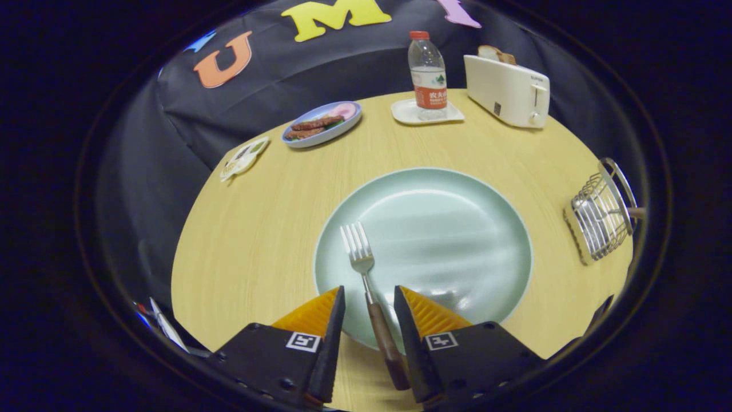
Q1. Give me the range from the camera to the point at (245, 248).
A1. Approximately 8.9 inches.

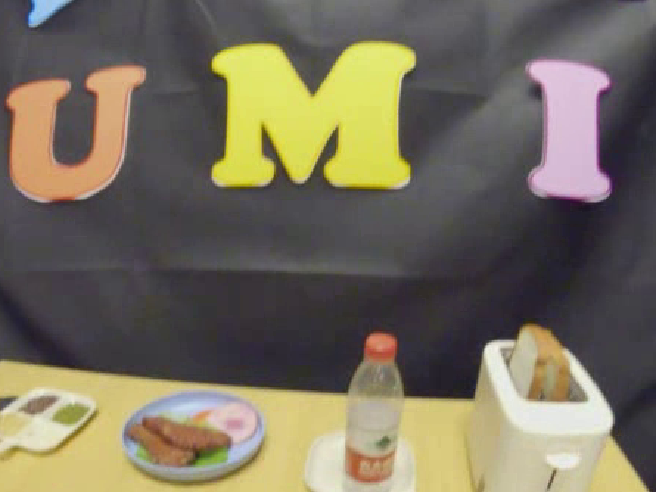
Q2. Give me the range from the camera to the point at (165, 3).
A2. Approximately 30.9 inches.

